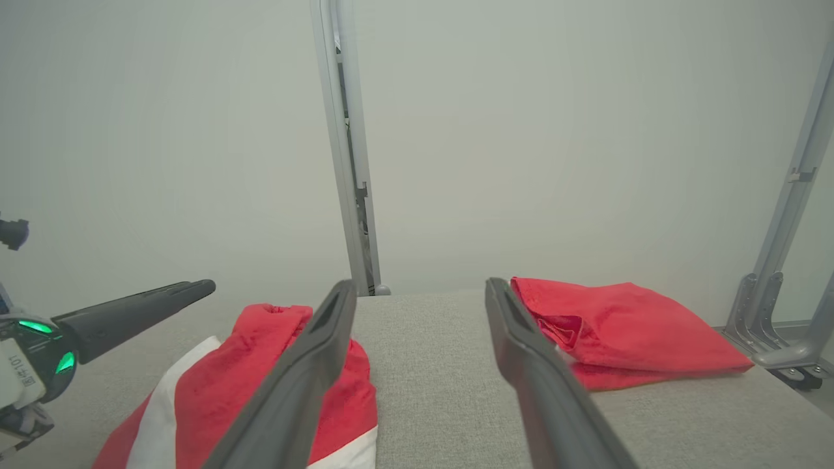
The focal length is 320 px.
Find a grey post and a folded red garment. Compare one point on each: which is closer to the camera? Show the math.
Grey post: at (346, 163), depth ≈ 70.3 cm
Folded red garment: at (638, 339), depth ≈ 29.6 cm
Comparison: 29.6 < 70.3
Closer to the camera: folded red garment
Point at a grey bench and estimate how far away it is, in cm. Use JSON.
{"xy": [431, 365], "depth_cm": 32.5}
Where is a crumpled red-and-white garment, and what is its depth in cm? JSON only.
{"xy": [215, 385], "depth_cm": 21.3}
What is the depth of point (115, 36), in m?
0.599
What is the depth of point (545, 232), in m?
0.749
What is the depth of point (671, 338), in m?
0.303
